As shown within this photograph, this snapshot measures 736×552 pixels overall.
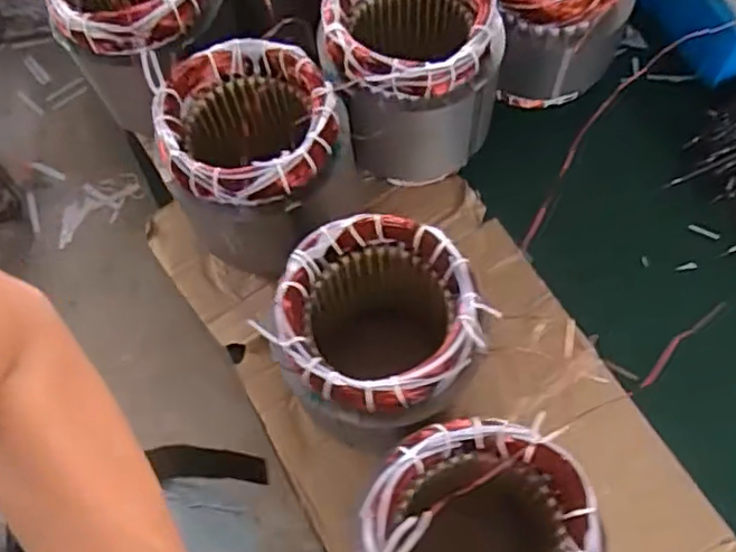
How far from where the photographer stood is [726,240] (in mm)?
639

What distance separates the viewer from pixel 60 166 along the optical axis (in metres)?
1.554

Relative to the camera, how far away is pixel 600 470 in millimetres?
547

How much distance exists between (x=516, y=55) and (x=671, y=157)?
0.582ft

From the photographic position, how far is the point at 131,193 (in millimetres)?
1509

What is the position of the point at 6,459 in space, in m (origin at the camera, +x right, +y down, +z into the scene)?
(-0.156, 0.079, 0.295)

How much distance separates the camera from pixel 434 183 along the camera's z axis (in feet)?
2.252

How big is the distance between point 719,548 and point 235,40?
55.4 cm

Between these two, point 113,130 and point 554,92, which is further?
point 113,130

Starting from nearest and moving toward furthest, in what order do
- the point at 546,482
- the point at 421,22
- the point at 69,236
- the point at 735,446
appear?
the point at 546,482 → the point at 735,446 → the point at 421,22 → the point at 69,236

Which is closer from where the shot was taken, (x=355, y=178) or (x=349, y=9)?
(x=349, y=9)

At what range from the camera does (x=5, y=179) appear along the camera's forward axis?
1402 mm

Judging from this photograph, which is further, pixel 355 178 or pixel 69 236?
pixel 69 236

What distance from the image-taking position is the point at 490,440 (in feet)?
1.448

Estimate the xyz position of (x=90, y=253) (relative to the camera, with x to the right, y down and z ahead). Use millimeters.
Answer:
(-590, -44, 1484)

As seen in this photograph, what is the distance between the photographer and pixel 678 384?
0.570 m

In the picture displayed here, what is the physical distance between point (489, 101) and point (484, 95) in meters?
0.023

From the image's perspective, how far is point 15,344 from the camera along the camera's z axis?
0.295m

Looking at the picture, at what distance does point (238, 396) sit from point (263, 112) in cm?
96.2

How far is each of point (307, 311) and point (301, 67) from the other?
0.655 ft

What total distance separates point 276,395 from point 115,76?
311 millimetres

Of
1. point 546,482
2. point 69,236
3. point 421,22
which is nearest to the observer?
point 546,482

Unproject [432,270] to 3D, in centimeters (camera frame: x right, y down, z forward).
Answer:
(4.7, -0.3, 51.0)
